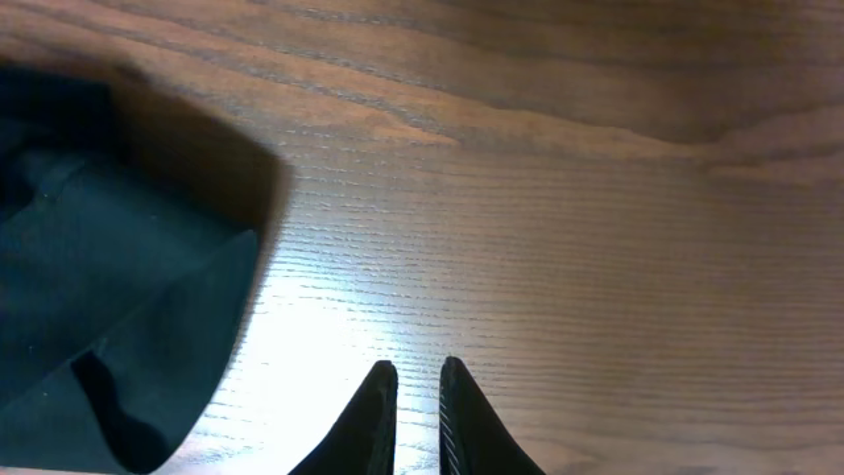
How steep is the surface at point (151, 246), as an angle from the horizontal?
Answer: 16°
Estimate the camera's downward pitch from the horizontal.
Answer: 77°
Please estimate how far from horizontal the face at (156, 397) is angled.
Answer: 16°
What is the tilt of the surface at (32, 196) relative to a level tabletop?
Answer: 14°
